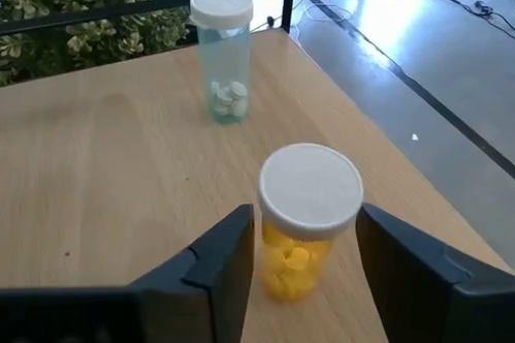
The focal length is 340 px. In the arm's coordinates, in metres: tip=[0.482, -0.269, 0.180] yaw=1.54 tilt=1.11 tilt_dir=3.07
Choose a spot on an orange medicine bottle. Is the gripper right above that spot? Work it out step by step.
Orange medicine bottle: at (297, 230)
Where the gripper would land: (311, 216)
Gap right in the picture ≈ -0.007 m
Gap up in the picture ≈ -0.018 m
Picture right, in the arm's axes = (cos(yaw), sin(yaw)) = (cos(1.54), sin(1.54)) = (0.031, 1.000)
Picture up, in the arm's axes = (-sin(yaw), cos(yaw)) = (-1.000, 0.031)
Move = gap right × picture right + gap up × picture up = -0.007 × (0.031, 1.000) + (-0.018) × (-1.000, 0.031) = (0.018, -0.008) m
Goal = tip + move = (0.482, -0.269) + (0.018, -0.008) = (0.500, -0.277) m
Length of the move = √(0.018² + (-0.008)²) = 0.01970 m
Lined up (within 0.02 m)? 0.01970 < 0.02, so yes
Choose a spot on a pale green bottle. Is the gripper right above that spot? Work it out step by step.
Pale green bottle: at (221, 53)
Where the gripper would land: (311, 216)
Gap right in the picture ≈ -0.037 m
Gap up in the picture ≈ 0.076 m
Picture right, in the arm's axes = (cos(yaw), sin(yaw)) = (cos(1.54), sin(1.54)) = (0.031, 1.000)
Picture up, in the arm's axes = (-sin(yaw), cos(yaw)) = (-1.000, 0.031)
Move = gap right × picture right + gap up × picture up = -0.037 × (0.031, 1.000) + 0.076 × (-1.000, 0.031) = (-0.077, -0.035) m
Goal = tip + move = (0.482, -0.269) + (-0.077, -0.035) = (0.405, -0.304) m
Length of the move = √((-0.077)² + (-0.035)²) = 0.085 m
Lined up (within 0.02 m)? 0.085 ≥ 0.02, so no
